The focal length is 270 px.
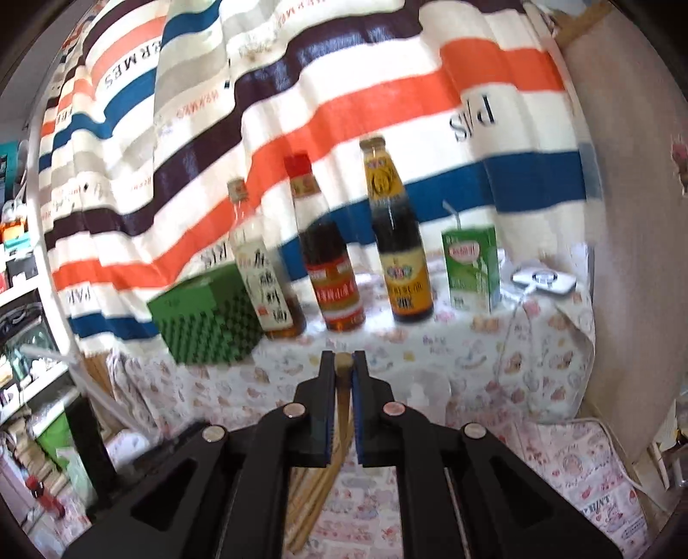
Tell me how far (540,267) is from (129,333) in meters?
0.82

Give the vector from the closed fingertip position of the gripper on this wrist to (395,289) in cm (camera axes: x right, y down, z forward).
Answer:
(6.7, -3.8, 20.0)

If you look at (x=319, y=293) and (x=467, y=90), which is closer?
(x=467, y=90)

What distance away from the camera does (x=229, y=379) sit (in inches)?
16.40

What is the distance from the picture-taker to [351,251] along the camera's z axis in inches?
14.74

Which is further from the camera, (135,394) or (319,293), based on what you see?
(135,394)

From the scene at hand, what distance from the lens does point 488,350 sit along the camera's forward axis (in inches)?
12.29

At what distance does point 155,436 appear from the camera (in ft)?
1.31

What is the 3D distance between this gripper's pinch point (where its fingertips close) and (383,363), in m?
0.24

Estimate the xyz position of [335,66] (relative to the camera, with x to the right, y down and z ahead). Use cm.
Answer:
(-0.9, -29.0, 24.9)

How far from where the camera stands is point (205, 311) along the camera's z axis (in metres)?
0.34

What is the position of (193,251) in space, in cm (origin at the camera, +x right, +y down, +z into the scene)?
(-28.4, -7.4, 44.3)

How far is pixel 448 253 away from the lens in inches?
12.74

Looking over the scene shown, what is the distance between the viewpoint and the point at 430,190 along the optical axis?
1.047 ft

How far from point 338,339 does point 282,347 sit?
9.0 centimetres

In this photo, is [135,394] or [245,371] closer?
[245,371]

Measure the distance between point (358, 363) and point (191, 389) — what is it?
0.50 metres

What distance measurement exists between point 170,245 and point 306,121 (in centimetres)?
31.7

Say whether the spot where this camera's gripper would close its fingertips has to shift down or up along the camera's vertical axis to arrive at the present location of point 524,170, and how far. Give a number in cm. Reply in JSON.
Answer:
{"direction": "up", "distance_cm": 15.8}

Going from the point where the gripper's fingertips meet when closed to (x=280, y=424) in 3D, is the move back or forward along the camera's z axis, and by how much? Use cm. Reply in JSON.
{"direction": "back", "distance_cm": 6.1}

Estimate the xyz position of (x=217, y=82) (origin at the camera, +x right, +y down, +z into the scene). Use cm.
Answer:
(-22.1, -36.7, 31.6)

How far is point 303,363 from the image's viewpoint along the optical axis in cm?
37.5

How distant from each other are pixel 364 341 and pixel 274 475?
0.30 m

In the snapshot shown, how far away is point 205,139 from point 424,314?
0.44 meters

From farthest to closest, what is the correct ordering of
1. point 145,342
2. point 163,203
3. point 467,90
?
point 145,342 → point 163,203 → point 467,90

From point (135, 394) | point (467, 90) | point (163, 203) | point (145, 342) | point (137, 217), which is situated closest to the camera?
point (467, 90)

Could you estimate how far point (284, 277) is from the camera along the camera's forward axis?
38.5 cm
